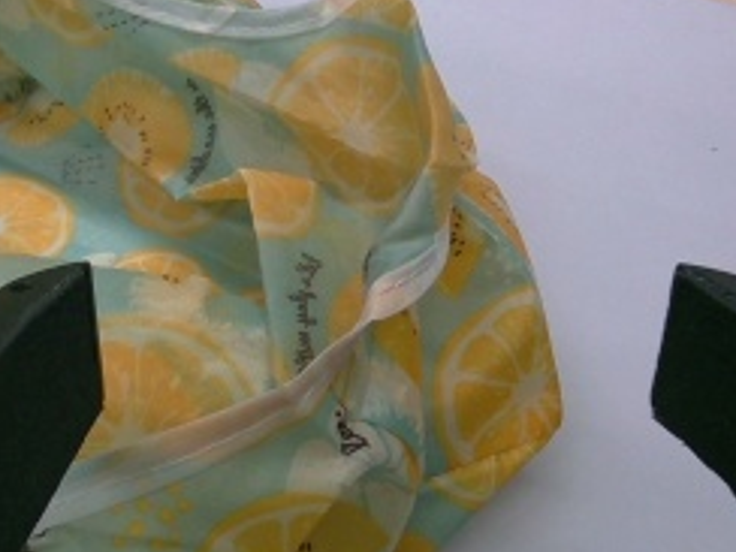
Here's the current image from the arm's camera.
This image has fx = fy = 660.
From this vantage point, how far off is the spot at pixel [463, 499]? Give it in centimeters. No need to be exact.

15 cm or so.

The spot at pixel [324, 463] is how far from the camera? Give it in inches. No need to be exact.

It's roughly 4 in from the lens.

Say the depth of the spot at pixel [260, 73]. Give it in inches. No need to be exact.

7 in from the camera.

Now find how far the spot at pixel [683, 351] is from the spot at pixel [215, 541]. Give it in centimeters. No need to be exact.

They're about 8 cm apart.

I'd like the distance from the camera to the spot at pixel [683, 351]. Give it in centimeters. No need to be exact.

It's roughly 10 cm from the lens.

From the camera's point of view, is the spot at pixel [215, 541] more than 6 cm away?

Yes.

